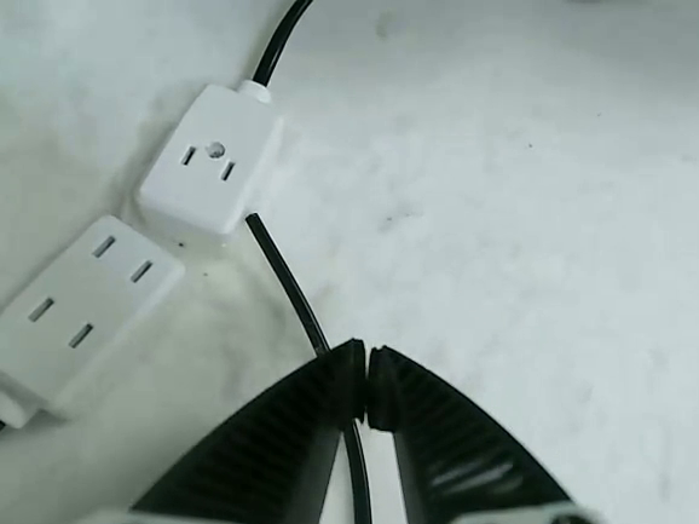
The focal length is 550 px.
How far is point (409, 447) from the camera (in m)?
0.101
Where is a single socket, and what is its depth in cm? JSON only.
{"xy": [211, 165], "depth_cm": 17.0}
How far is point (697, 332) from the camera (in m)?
0.212
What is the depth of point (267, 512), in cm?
8.6
